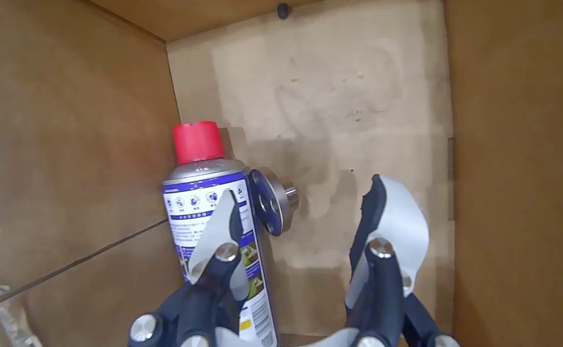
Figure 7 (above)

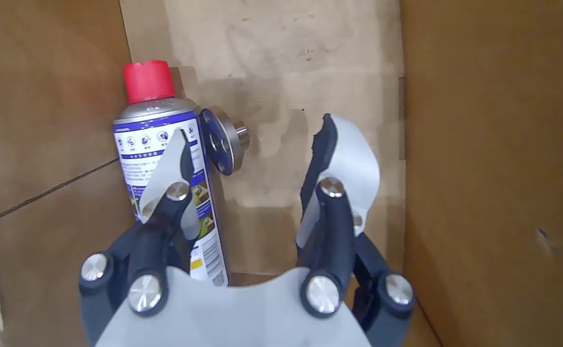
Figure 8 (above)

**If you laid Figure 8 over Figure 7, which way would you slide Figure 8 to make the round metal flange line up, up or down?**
down

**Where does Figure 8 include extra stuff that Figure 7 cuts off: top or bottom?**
bottom

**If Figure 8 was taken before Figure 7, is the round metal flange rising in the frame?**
no

